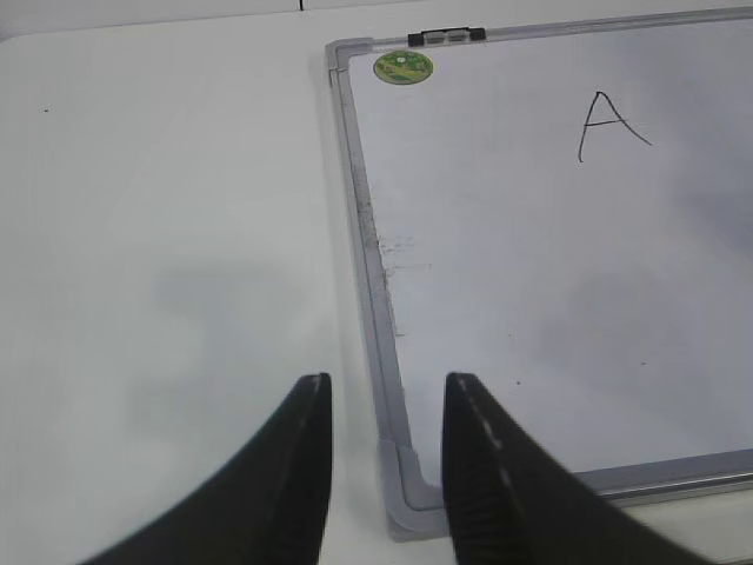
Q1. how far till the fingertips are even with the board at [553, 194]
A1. ~331 mm.

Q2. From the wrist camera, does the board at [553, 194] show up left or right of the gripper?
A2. Right.

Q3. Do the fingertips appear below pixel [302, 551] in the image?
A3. No.

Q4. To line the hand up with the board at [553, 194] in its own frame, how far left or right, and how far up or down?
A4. Right by 129 mm and down by 34 mm.

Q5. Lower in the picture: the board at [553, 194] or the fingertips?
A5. The fingertips.

